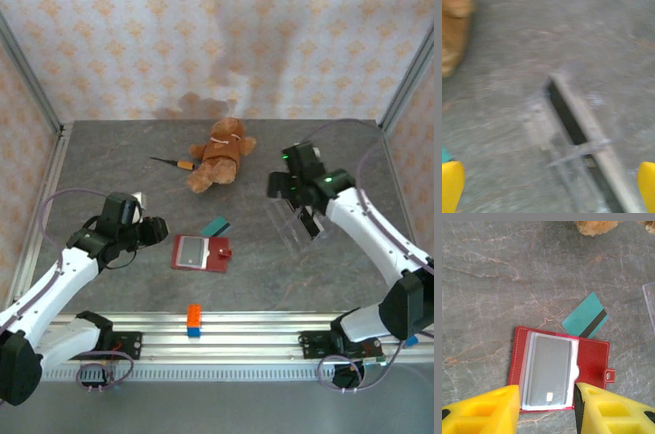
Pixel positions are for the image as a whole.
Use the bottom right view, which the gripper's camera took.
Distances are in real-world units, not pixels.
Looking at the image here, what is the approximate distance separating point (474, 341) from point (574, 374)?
14.4 centimetres

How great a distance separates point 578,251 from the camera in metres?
0.280

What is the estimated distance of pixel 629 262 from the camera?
1.127ft

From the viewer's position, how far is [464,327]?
0.188 meters

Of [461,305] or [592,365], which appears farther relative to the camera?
[592,365]

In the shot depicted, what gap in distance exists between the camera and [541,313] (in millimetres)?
238

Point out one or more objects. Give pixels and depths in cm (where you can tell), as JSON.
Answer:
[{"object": "pale card", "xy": [549, 374], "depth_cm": 22.5}, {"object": "teal card", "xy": [584, 316], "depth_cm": 27.6}, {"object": "card holder", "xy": [591, 358], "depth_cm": 26.7}, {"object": "clear sleeve", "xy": [530, 367]}]

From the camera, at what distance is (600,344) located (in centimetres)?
27.7

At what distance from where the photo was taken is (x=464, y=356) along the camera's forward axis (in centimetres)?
18.6

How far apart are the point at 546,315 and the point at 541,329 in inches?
0.85

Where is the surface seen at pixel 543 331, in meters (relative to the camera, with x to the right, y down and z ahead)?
(-0.007, 0.005, 0.231)

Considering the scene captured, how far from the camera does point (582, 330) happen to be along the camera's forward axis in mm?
271

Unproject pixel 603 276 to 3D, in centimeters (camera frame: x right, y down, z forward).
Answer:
(9.6, -8.9, 30.5)

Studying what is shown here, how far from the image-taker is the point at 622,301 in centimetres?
32.5

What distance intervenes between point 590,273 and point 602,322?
0.084 metres

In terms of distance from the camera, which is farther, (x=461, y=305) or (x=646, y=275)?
(x=646, y=275)

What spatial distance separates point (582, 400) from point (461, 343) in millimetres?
157

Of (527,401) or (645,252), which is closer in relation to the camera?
(527,401)
